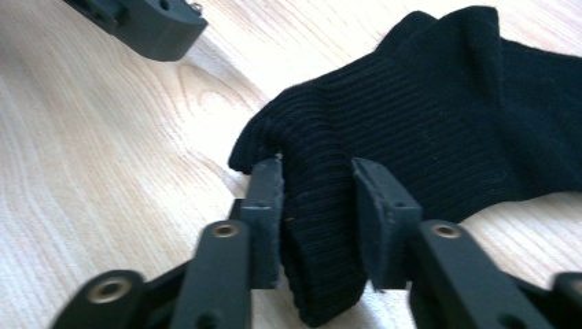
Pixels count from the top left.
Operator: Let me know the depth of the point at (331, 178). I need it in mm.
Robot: 88 mm
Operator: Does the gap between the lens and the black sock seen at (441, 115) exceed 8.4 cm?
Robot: yes
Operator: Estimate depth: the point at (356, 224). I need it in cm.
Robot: 8.5 cm
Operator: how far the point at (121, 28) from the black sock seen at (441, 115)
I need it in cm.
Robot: 10.9 cm
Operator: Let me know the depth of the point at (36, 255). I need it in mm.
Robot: 100 mm
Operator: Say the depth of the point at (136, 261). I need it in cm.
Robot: 10.1 cm
